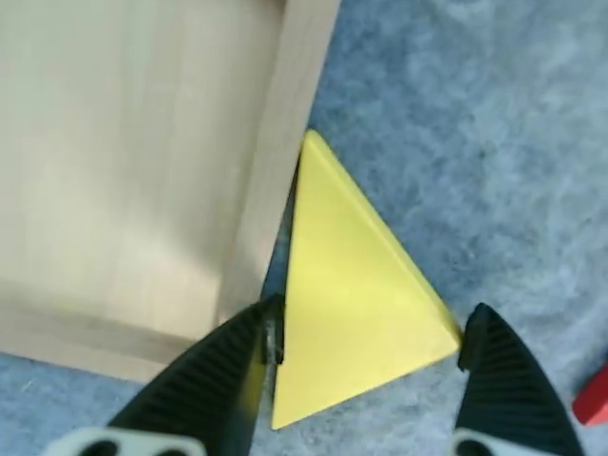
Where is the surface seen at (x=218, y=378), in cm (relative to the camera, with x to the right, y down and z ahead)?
(-2.0, 3.1, 8.9)

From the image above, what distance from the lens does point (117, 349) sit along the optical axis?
0.13m

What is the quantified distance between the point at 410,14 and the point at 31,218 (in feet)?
0.35

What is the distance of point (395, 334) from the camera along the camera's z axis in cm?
11.3

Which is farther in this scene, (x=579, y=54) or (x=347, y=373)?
(x=347, y=373)

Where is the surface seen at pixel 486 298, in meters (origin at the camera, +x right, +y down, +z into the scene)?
(0.049, 0.020, 0.122)

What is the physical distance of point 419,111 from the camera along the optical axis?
101mm

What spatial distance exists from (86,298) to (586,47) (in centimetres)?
14.3

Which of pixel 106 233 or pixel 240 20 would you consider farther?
pixel 106 233

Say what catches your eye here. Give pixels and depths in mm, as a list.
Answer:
- yellow wooden triangle (351, 285): 109 mm

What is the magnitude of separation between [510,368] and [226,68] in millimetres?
91

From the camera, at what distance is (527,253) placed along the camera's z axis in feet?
0.38

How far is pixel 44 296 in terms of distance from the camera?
12.5 centimetres

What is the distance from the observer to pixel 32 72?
98 millimetres

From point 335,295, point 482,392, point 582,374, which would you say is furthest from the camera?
point 582,374

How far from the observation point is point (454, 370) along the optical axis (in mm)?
134

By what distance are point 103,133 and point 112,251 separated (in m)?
0.03

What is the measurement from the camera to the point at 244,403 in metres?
0.09
